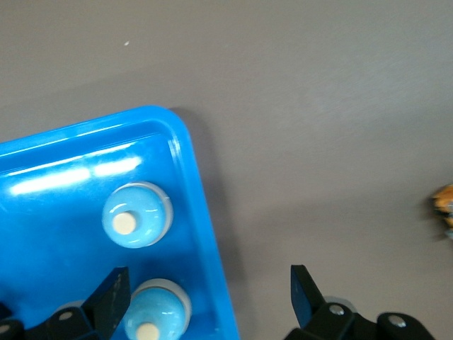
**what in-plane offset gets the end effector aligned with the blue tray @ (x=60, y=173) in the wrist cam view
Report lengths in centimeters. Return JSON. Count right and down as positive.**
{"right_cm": -16.1, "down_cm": -4.3}

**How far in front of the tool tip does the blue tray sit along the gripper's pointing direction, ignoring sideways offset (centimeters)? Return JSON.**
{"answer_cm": 12.4}

